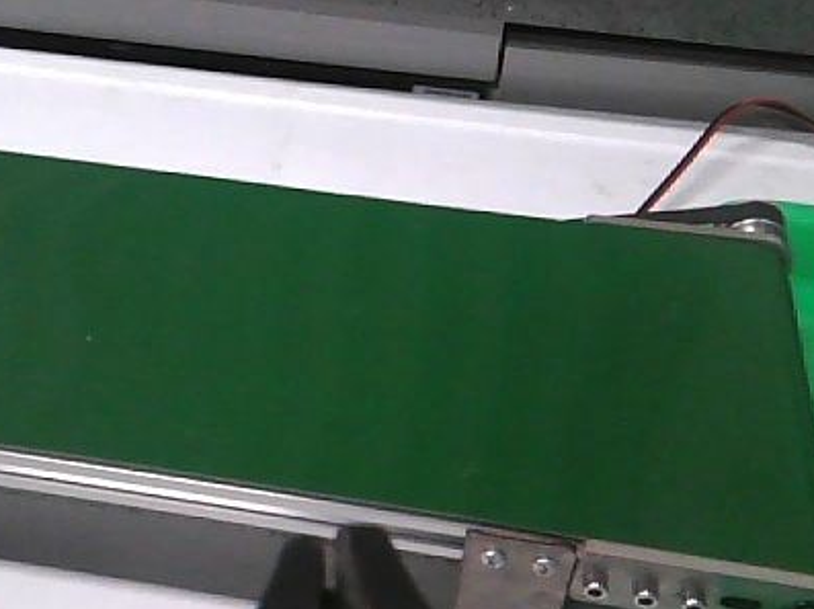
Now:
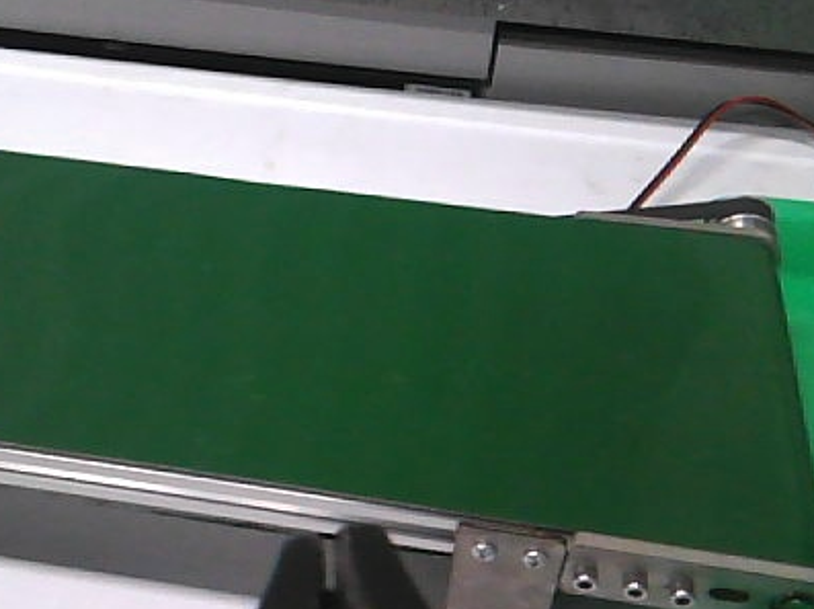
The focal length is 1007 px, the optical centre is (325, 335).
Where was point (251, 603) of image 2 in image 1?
[253, 606]
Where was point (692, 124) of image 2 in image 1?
[701, 126]
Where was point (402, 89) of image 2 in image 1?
[410, 90]
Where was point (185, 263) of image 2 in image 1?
[191, 265]
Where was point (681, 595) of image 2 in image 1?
[692, 604]
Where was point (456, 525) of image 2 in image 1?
[464, 532]
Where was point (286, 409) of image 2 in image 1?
[292, 412]
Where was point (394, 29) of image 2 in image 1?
[402, 31]
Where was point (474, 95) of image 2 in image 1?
[482, 97]
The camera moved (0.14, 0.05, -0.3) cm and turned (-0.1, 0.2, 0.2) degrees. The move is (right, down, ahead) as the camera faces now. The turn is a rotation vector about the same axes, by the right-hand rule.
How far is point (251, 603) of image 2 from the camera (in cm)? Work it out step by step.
In image 1: (253, 606)
Lens distortion: small
Corrected for the turn = (253, 606) rotated by (0.1, -0.2, -0.2) degrees = (250, 604)
Parallax in x = 250 − 251 = -1 px, too small to triangulate
Depth by eye ≈ 36.7 cm
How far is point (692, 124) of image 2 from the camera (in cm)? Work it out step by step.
In image 1: (701, 126)
Lens distortion: small
Corrected for the turn = (701, 126) rotated by (0.1, -0.2, -0.2) degrees = (696, 123)
Parallax in x = 696 − 692 = 4 px, too small to triangulate
Depth by eye ≈ 56.4 cm
